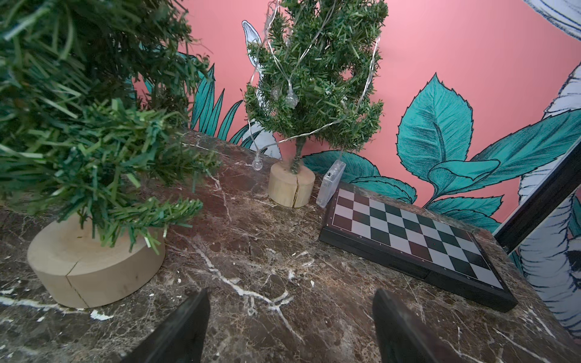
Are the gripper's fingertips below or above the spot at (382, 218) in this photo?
Below.
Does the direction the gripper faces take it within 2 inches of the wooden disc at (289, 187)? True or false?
False.
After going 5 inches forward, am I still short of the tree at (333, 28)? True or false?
True.
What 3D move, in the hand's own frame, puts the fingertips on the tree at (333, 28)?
Right: 2.2 inches, then up: 5.5 inches, then forward: 9.7 inches.
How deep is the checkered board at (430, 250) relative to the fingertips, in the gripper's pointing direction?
7.7 inches.
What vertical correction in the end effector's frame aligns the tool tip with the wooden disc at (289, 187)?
Down: 3.4 inches.
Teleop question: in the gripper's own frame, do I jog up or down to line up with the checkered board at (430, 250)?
Down.
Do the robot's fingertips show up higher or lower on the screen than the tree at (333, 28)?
Lower.
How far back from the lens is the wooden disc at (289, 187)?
15.3 inches.
